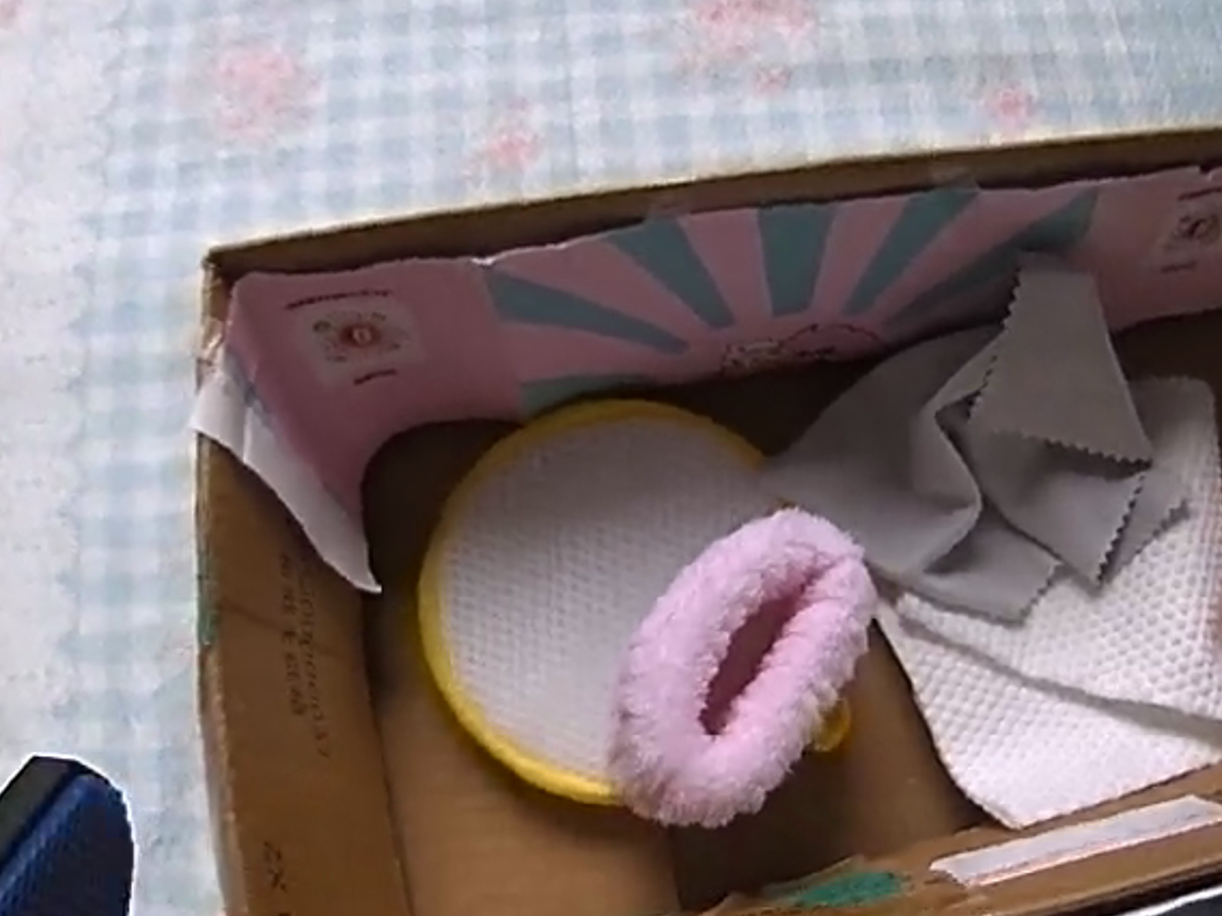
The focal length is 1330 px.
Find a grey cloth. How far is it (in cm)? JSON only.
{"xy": [986, 466], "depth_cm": 35.8}
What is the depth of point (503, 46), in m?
0.437
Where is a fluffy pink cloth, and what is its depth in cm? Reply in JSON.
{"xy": [733, 671], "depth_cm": 30.0}
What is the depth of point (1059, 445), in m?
0.360
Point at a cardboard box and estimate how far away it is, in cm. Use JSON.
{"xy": [397, 884], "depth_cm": 31.5}
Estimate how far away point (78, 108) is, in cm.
43.6
